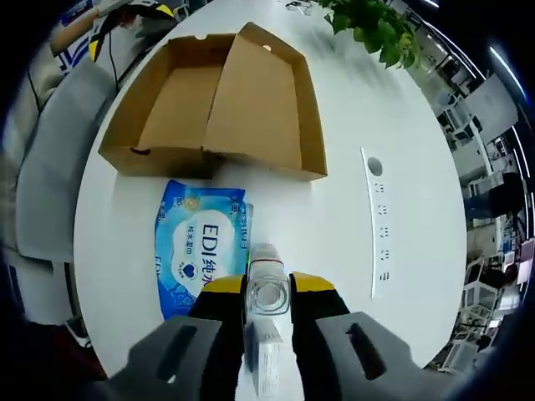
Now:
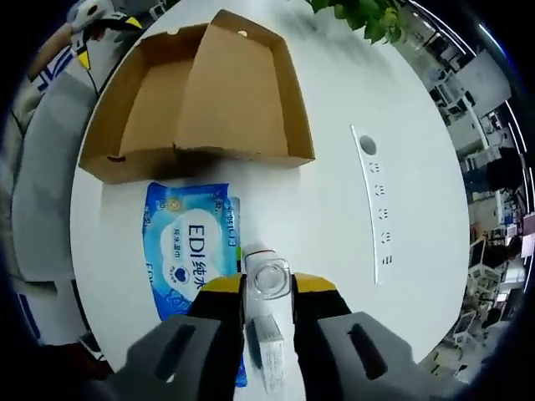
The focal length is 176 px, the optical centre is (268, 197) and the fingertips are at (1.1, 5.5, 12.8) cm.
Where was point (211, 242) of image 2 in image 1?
[223, 242]
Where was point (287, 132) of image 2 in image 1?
[303, 147]
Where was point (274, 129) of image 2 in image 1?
[292, 143]
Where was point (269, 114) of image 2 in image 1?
[289, 130]
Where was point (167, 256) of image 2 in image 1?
[178, 252]
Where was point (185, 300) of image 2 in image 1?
[189, 296]
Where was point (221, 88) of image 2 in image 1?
[247, 99]
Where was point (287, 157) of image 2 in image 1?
[301, 170]
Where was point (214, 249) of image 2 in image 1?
[226, 249]
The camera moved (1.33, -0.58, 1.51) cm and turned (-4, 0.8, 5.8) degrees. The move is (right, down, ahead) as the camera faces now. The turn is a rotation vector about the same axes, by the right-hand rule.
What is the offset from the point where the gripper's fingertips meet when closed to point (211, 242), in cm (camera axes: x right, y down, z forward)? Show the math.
In image 1: (223, 242)
Lens distortion: too large to triangulate
Depth by eye ≈ 18.2 cm
Right of the camera ≈ -6.3 cm
Down from the camera ≈ 5.0 cm
From the fingertips = (right, down, depth) - fingertips = (-6.3, 5.0, 18.2) - (1.1, 5.5, 12.8) = (-7.4, -0.5, 5.4) cm
If I closed now, would that point be between the fingertips? no
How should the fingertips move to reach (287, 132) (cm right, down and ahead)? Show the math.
In image 1: (303, 147)
Lens distortion: small
With the camera's turn undone = (303, 147) rotated by (4, -0.8, -5.8) degrees = (295, 130)
Shift in x = 295 - 287 = 8 px, too small to triangulate
Depth by eye ≈ 24.4 cm
Right of the camera ≈ 2.9 cm
Down from the camera ≈ -9.5 cm
From the fingertips = (right, down, depth) - fingertips = (2.9, -9.5, 24.4) - (1.1, 5.5, 12.8) = (1.8, -15.0, 11.6) cm
If I closed now, would that point be between the fingertips? no
